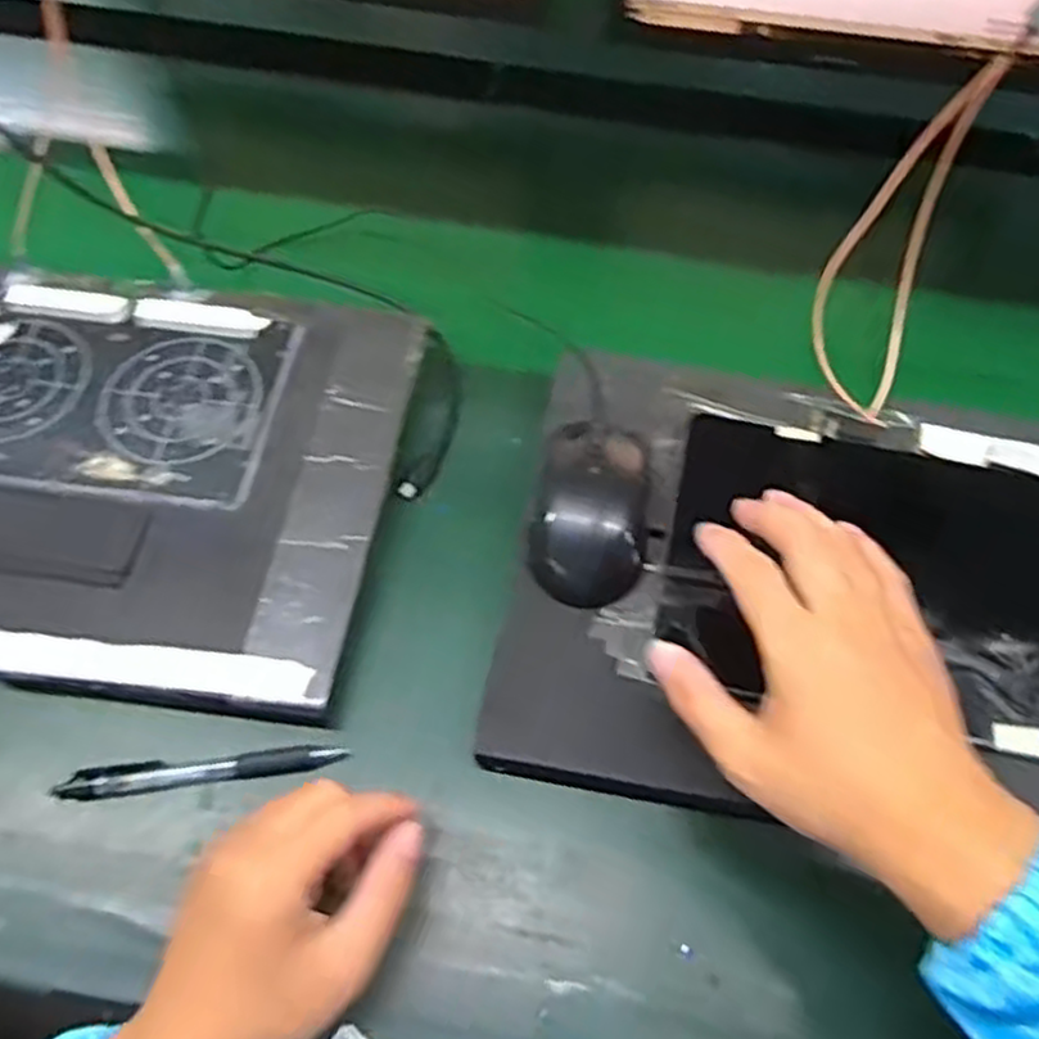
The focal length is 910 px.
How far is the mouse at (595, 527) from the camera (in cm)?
50.6
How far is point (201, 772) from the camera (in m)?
0.454
